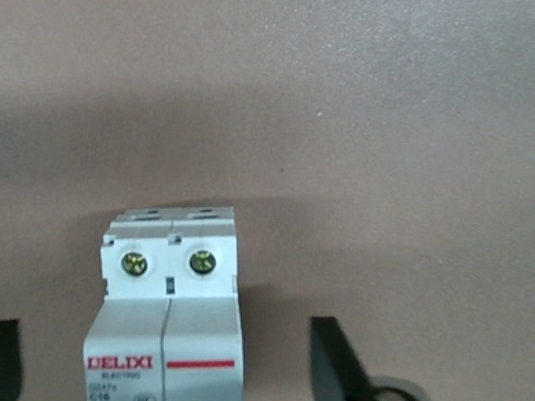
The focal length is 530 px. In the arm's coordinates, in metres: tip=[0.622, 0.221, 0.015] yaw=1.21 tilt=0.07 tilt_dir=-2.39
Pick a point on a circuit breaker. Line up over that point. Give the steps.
Circuit breaker: at (167, 356)
Going straight down, the gripper lands at: (164, 331)
Gap right in the picture ≈ 0.006 m
Gap up in the picture ≈ 0.011 m (as if seen from straight overhead; perspective puts the point's pixel below the landing spot)
Picture right, in the arm's axes = (cos(yaw), sin(yaw)) = (cos(1.21), sin(1.21)) = (0.353, 0.936)
Picture up, in the arm's axes = (-sin(yaw), cos(yaw)) = (-0.936, 0.353)
Move = gap right × picture right + gap up × picture up = 0.006 × (0.353, 0.936) + 0.011 × (-0.936, 0.353) = (-0.008, 0.009) m
New position = tip + move = (0.622, 0.221) + (-0.008, 0.009) = (0.614, 0.230) m
Length of the move = √((-0.008)² + 0.009²) = 0.012 m
Already lined up (within 0.02 m)? 0.012 < 0.02, so yes
